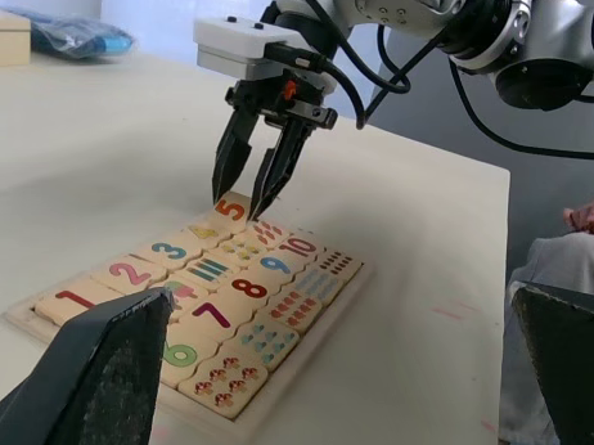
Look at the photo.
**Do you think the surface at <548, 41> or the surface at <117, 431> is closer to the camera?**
The surface at <117, 431>.

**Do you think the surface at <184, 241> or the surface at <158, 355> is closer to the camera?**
The surface at <158, 355>.

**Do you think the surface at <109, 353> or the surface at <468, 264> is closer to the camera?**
The surface at <109, 353>.

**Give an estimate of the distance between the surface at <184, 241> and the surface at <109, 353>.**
26.4 cm.

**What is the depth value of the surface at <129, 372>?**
7.7 cm.

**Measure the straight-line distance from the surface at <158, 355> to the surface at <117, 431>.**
2.3 cm.

